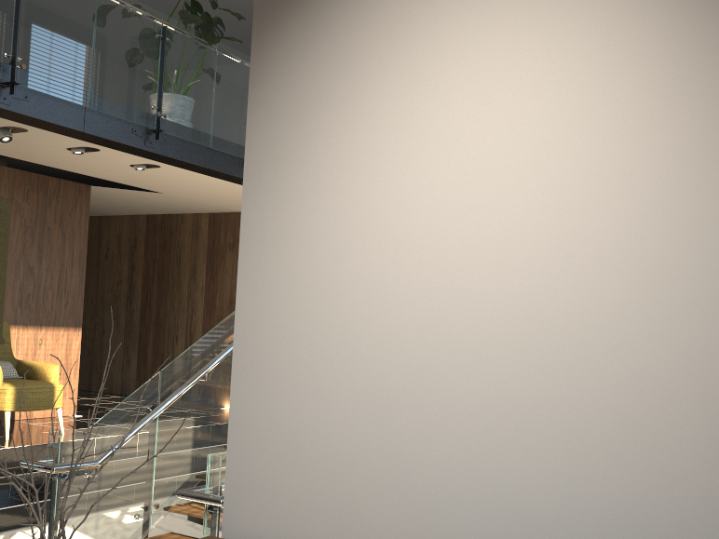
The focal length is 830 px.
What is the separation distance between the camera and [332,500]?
5.00ft

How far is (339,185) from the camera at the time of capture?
1.58 m

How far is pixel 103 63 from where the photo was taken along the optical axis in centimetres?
689

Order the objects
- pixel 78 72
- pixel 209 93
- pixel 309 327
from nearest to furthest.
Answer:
pixel 309 327 < pixel 78 72 < pixel 209 93

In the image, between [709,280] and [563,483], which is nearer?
[709,280]

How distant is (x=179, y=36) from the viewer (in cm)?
766

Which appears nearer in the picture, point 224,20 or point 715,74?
point 715,74

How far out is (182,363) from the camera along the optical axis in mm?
5415

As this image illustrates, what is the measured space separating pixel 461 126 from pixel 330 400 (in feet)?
1.83

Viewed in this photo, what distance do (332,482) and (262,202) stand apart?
570 mm

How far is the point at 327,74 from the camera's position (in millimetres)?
1613

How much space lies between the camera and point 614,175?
1.32 m

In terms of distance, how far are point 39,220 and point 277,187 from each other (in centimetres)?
820

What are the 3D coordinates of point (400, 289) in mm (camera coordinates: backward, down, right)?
(-1492, 37, 73)

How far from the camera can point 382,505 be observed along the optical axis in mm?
1471

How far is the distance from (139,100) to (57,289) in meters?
3.08

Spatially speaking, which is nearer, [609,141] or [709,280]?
[709,280]

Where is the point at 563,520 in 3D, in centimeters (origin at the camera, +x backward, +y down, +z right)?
(-131, 40, 33)

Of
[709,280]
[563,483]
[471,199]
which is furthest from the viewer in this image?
[471,199]

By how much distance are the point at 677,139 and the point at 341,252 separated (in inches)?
24.3

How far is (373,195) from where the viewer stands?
5.04 feet

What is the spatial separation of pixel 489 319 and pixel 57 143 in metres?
6.78

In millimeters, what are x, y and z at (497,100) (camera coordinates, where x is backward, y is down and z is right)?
(-1430, -290, 237)
